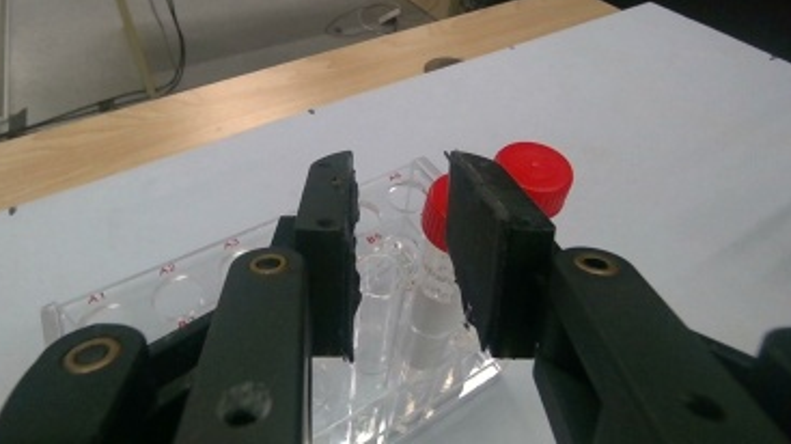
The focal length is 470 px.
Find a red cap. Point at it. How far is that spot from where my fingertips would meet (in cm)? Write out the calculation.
Where the fingertips would meet: pixel (394, 193), depth ≈ 11.2 cm
Red cap: pixel (535, 164), depth ≈ 12.4 cm
Forward = object depth − fingertip depth = 12.4 − 11.2 = 1.2 cm
Right of the fingertips ≈ 3.9 cm
Down from the fingertips ≈ -0.7 cm
Straight-line distance = √(forward² + right² + down²) = √(1.2² + 3.9² + (-0.7)²) = 4.1 cm
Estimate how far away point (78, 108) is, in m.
1.494
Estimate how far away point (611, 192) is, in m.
0.295
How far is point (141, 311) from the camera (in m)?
0.155
